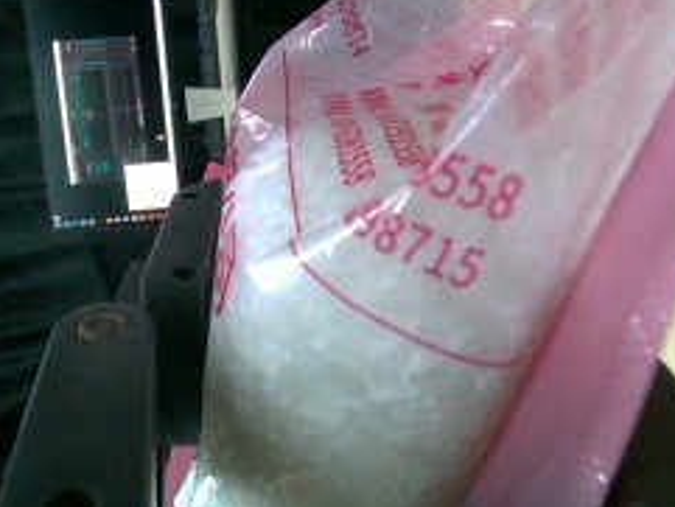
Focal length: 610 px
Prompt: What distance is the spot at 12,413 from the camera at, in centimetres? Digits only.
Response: 6.8

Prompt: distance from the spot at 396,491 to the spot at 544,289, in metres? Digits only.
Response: 0.029

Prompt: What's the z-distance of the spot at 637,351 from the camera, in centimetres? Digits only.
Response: 6.2

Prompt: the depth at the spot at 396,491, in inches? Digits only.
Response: 2.8

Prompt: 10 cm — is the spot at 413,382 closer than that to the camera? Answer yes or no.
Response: yes

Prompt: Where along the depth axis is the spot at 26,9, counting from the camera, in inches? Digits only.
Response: 71.6

